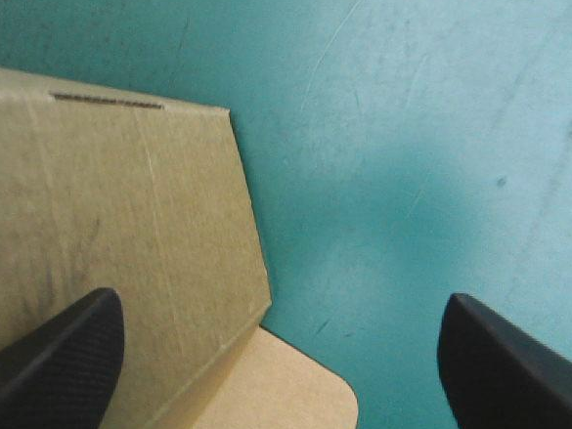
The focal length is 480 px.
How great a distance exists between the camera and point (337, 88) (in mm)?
237

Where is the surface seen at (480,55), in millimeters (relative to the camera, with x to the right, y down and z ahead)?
(88, -72, 220)

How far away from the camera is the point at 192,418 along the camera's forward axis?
0.908 ft

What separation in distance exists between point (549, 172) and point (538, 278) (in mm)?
48

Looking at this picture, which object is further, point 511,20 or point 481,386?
point 511,20

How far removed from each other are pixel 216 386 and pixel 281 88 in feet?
0.544

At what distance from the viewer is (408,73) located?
228 millimetres

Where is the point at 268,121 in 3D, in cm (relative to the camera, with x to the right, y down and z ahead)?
(-0.9, -4.8, 24.8)

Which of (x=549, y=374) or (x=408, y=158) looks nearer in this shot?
(x=549, y=374)

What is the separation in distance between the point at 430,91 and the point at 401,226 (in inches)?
2.58

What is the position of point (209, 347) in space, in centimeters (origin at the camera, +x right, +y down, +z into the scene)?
(-2.9, 5.0, 18.3)

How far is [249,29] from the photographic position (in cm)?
24.4

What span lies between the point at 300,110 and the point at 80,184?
5.38 inches

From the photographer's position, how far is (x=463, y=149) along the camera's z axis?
227mm

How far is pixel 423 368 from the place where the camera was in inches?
9.66

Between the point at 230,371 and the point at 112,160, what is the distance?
16.5cm

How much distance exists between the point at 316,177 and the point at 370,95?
48 millimetres

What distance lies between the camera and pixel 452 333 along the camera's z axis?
0.379 feet

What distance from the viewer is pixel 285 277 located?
0.257 metres

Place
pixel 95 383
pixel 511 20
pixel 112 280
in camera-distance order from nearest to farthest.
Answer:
pixel 95 383
pixel 112 280
pixel 511 20

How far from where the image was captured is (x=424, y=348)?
9.60 inches

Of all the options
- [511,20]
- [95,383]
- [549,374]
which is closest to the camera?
[549,374]

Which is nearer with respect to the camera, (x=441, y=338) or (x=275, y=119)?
(x=441, y=338)
